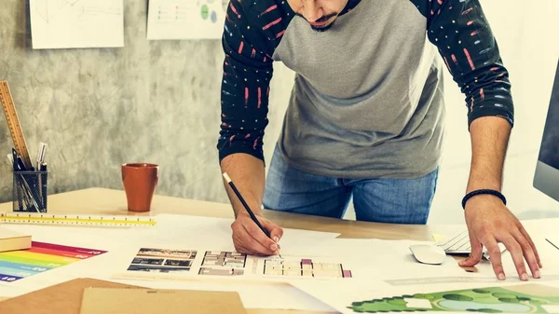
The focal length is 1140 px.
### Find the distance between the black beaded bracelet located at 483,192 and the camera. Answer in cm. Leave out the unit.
193.4

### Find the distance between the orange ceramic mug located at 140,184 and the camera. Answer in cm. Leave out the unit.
227.8

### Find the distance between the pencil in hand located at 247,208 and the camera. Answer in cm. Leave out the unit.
197.3

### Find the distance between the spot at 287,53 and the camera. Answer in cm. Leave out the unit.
217.8

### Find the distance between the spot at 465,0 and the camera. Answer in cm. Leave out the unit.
206.6

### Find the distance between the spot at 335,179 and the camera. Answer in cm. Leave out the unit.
237.8

